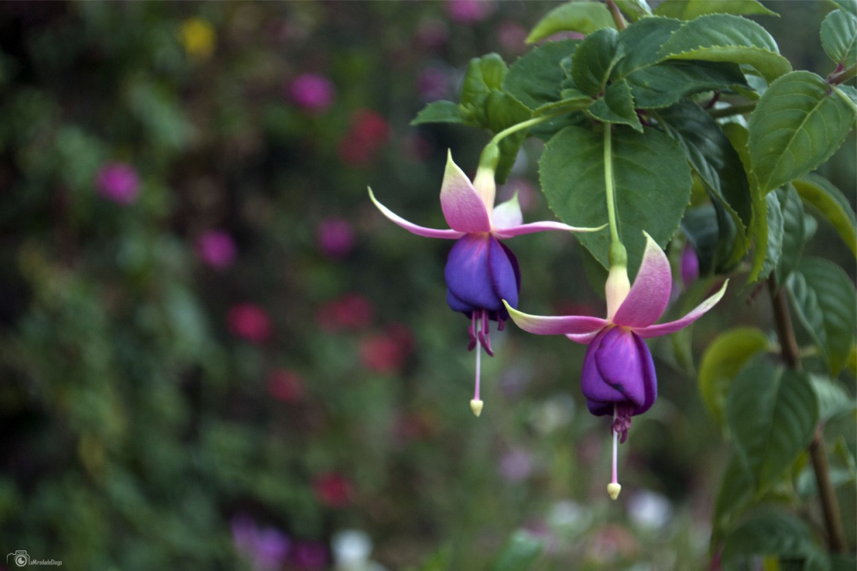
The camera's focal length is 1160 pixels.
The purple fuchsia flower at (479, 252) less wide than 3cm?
nope
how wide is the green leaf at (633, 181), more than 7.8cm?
nope
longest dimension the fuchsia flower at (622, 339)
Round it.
7cm
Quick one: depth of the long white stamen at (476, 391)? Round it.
36cm
